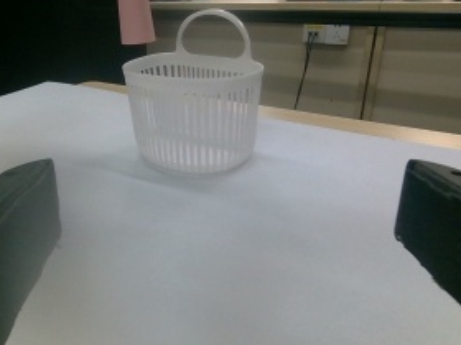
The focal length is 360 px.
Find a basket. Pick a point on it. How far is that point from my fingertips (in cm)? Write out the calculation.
Where the fingertips would meet: pixel (223, 174), depth ≈ 11.2 cm
Basket: pixel (195, 92), depth ≈ 30.1 cm
Forward = object depth − fingertip depth = 30.1 − 11.2 = 18.9 cm
Right of the fingertips ≈ -0.9 cm
Down from the fingertips ≈ -5.5 cm
Straight-line distance = √(forward² + right² + down²) = √(18.9² + (-0.9)² + (-5.5)²) = 19.7 cm
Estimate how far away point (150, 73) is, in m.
0.397
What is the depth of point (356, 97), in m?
1.431
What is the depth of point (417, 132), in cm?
47.0
